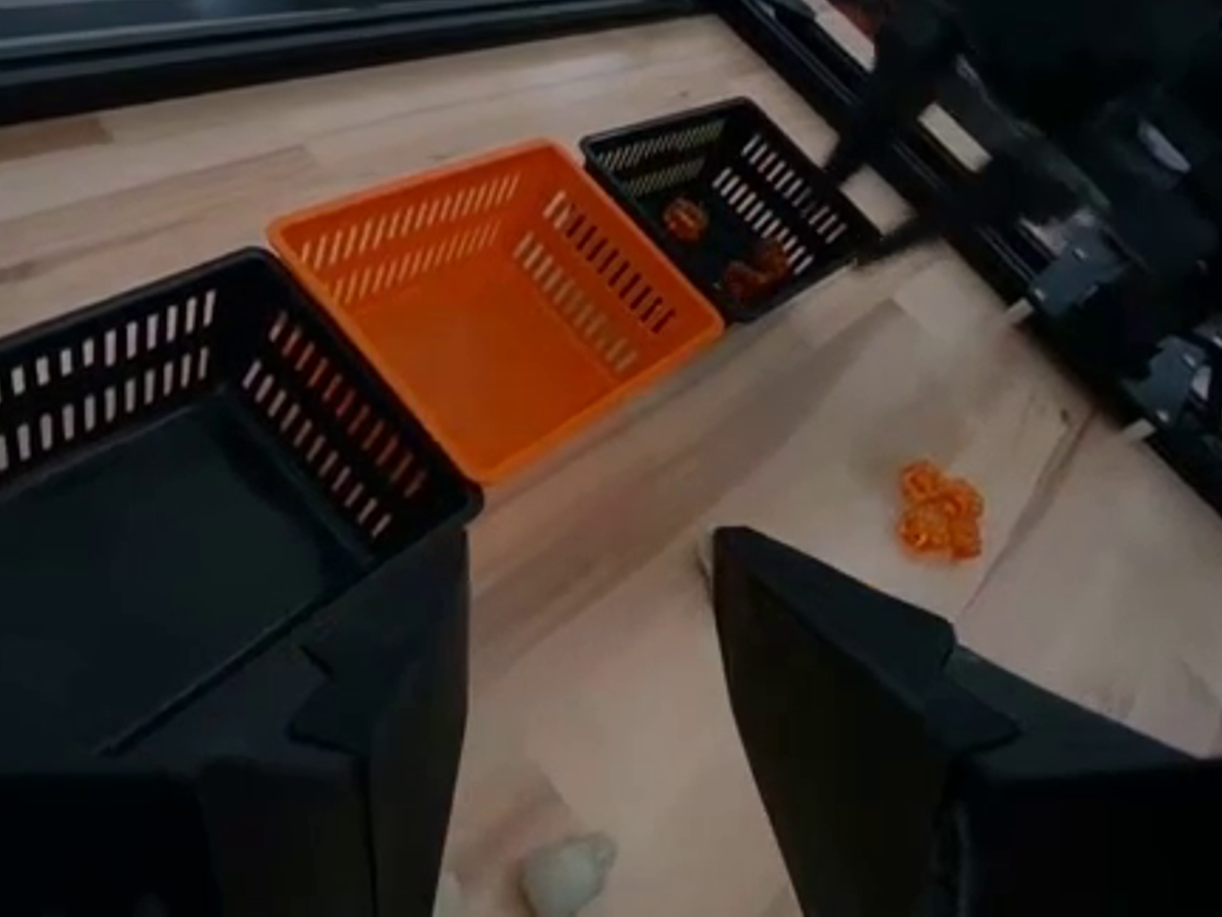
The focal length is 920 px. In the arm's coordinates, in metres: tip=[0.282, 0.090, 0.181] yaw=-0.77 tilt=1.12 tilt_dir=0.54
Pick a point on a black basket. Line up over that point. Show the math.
Black basket: pixel (49, 522)
Where the gripper would land: (234, 908)
Offset right in the picture ≈ -0.075 m
Offset up in the picture ≈ 0.096 m
Picture right, in the arm's axes = (cos(yaw), sin(yaw)) = (cos(-0.77), sin(-0.77)) = (0.718, -0.696)
Picture up, in the arm's axes = (-sin(yaw), cos(yaw)) = (0.696, 0.718)
Move = offset right × picture right + offset up × picture up = -0.075 × (0.718, -0.696) + 0.096 × (0.696, 0.718) = (0.013, 0.121) m
New position = tip + move = (0.282, 0.090) + (0.013, 0.121) = (0.295, 0.211) m
Length of the move = √(0.013² + 0.121²) = 0.122 m
Already lined up (within 0.02 m)? 0.122 ≥ 0.02, so no
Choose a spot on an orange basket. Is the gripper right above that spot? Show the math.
Orange basket: pixel (521, 312)
Where the gripper would land: (234, 908)
Offset right in the picture ≈ 0.077 m
Offset up in the picture ≈ 0.246 m
Picture right, in the arm's axes = (cos(yaw), sin(yaw)) = (cos(-0.77), sin(-0.77)) = (0.718, -0.696)
Picture up, in the arm's axes = (-sin(yaw), cos(yaw)) = (0.696, 0.718)
Move = offset right × picture right + offset up × picture up = 0.077 × (0.718, -0.696) + 0.246 × (0.696, 0.718) = (0.227, 0.123) m
New position = tip + move = (0.282, 0.090) + (0.227, 0.123) = (0.509, 0.213) m
Length of the move = √(0.227² + 0.123²) = 0.258 m
Lined up (within 0.02 m)? 0.258 ≥ 0.02, so no
